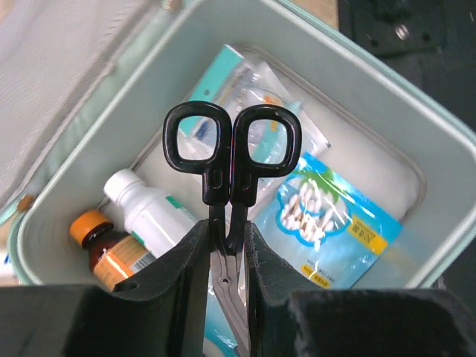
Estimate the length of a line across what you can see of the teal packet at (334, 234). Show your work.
Physical span ≈ 9.0 cm
Endpoints: (278, 190), (371, 264)
Span in pixels = sqrt((371 - 278)^2 + (264 - 190)^2) = 119 px
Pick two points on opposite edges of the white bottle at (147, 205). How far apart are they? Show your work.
Physical span ≈ 4.2 cm
Endpoints: (126, 230), (162, 190)
Span in pixels = sqrt((162 - 126)^2 + (230 - 190)^2) = 54 px
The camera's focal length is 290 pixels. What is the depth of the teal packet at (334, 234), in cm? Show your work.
Depth = focal length * physical span / span in pixels = 290 * 9.0 / 119 = 21.9 cm
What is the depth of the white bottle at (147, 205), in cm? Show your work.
Depth = focal length * physical span / span in pixels = 290 * 4.2 / 54 = 22.6 cm
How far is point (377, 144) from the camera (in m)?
0.24
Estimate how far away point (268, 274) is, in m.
0.08
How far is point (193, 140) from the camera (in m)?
0.24
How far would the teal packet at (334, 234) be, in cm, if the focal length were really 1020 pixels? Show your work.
Depth = focal length * physical span / span in pixels = 1020 * 9.0 / 119 = 77.1 cm
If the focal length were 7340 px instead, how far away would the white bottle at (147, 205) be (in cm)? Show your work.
Depth = focal length * physical span / span in pixels = 7340 * 4.2 / 54 = 570.9 cm
